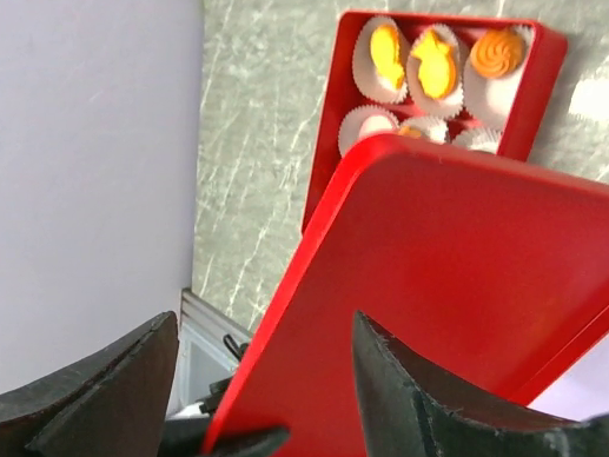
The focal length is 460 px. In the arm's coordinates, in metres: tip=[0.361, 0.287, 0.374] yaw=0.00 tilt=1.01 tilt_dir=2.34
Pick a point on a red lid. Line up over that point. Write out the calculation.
Red lid: at (498, 264)
Spot straight below the gripper: (386, 286)
Offset right in the picture ≈ 0.026 m
Offset up in the picture ≈ 0.007 m
Picture right, in the arm's axes = (cos(yaw), sin(yaw)) = (cos(0.00), sin(0.00)) = (1.000, 0.000)
Picture up, in the arm's axes = (-sin(yaw), cos(yaw)) = (0.000, 1.000)
Move = offset right × picture right + offset up × picture up = 0.026 × (1.000, 0.000) + 0.007 × (0.000, 1.000) = (0.026, 0.007) m
New position = tip + move = (0.361, 0.287) + (0.026, 0.007) = (0.387, 0.294) m
Distance to move = √(0.026² + 0.007²) = 0.027 m
Already lined up (within 0.02 m)? 0.027 ≥ 0.02, so no
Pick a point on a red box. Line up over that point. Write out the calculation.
Red box: at (344, 97)
Spot straight below the gripper: (386, 286)
Offset right in the picture ≈ -0.245 m
Offset up in the picture ≈ 0.120 m
Picture right, in the arm's axes = (cos(yaw), sin(yaw)) = (cos(0.00), sin(0.00)) = (1.000, 0.000)
Picture up, in the arm's axes = (-sin(yaw), cos(yaw)) = (0.000, 1.000)
Move = offset right × picture right + offset up × picture up = -0.245 × (1.000, 0.000) + 0.120 × (0.000, 1.000) = (-0.245, 0.120) m
New position = tip + move = (0.361, 0.287) + (-0.245, 0.120) = (0.116, 0.407) m
Distance to move = √((-0.245)² + 0.120²) = 0.273 m
Already lined up (within 0.02 m)? 0.273 ≥ 0.02, so no
